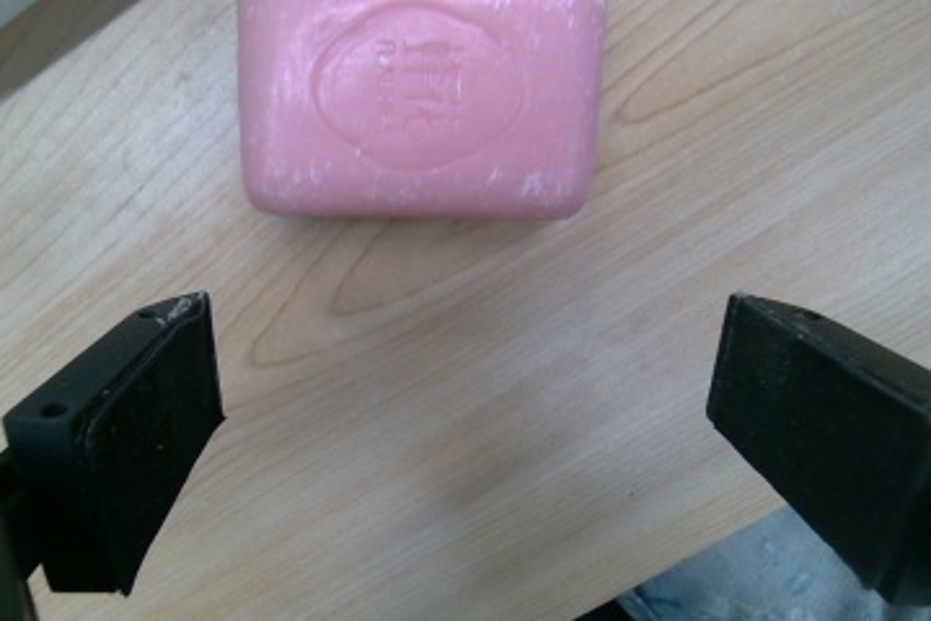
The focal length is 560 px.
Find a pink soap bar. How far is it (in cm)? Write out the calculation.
Location: (422, 104)
Edges: (239, 108), (598, 108)
Apparent span = 598 - 239 = 359 px
Actual span: about 7.5 cm
Distance = focal length * actual span / apparent span = 560 * 7.5 / 359 = 11.7 cm
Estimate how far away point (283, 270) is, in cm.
15.3
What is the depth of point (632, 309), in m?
0.155
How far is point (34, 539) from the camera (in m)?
0.064
